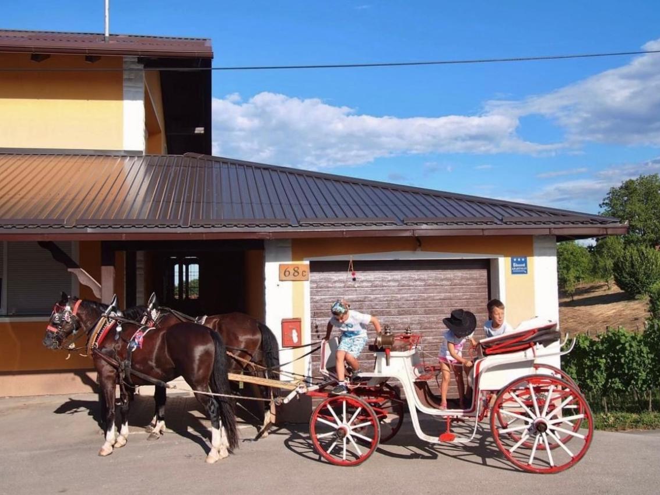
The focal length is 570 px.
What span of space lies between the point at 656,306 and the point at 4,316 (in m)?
20.4

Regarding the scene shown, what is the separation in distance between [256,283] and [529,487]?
5254mm

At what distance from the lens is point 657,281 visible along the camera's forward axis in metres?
27.7

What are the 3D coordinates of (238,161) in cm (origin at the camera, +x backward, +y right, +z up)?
(-1114, -180, 170)

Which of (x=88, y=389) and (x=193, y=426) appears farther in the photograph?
(x=88, y=389)

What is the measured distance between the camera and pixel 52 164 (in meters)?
10.5

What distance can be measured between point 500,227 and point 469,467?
332cm

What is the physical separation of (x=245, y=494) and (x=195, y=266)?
11359 millimetres

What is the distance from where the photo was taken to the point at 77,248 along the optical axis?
9762 mm

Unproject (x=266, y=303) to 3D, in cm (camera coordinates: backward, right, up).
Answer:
(-778, -88, -77)

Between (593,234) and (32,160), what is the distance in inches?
387

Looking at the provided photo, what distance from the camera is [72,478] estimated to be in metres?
5.60

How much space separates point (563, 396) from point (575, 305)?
29.2 m

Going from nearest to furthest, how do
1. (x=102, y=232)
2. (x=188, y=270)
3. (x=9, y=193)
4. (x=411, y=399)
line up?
(x=411, y=399) < (x=102, y=232) < (x=9, y=193) < (x=188, y=270)

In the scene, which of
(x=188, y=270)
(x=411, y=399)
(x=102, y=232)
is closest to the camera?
(x=411, y=399)

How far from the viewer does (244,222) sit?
732 cm

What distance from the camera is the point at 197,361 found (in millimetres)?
6064

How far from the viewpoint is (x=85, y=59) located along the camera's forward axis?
464 inches

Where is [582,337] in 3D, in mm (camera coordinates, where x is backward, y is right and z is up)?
(-8344, 3741, -1338)

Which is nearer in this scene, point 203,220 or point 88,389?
point 203,220

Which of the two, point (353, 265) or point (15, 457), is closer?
point (15, 457)

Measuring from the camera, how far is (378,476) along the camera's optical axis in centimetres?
538

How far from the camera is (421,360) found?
7095 mm
